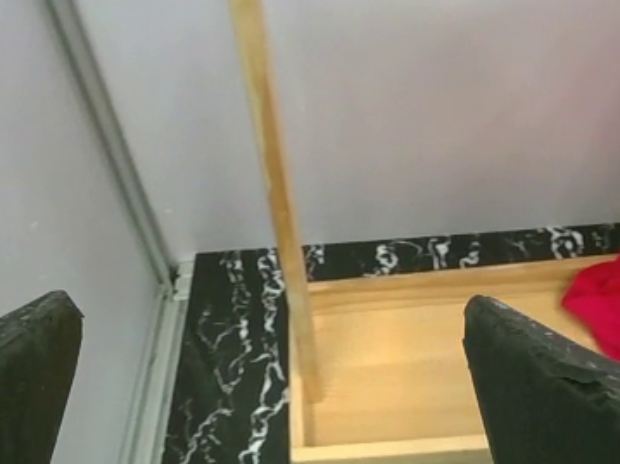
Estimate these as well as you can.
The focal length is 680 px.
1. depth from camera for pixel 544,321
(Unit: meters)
0.811
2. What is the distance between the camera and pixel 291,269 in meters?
0.618
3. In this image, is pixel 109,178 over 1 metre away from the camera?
no
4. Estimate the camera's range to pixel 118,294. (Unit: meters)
0.819
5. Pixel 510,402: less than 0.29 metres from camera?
yes
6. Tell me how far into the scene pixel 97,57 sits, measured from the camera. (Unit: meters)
0.746
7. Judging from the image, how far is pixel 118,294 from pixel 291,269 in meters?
0.299
